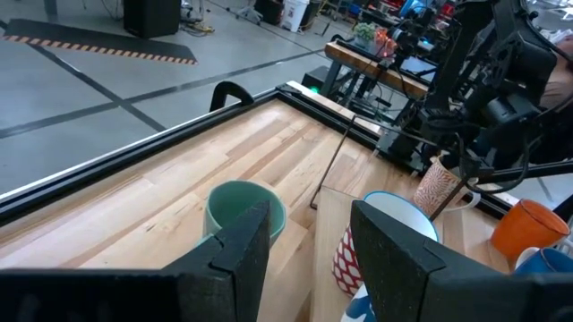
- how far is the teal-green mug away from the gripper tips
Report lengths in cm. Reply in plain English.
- I estimate 25.3 cm.
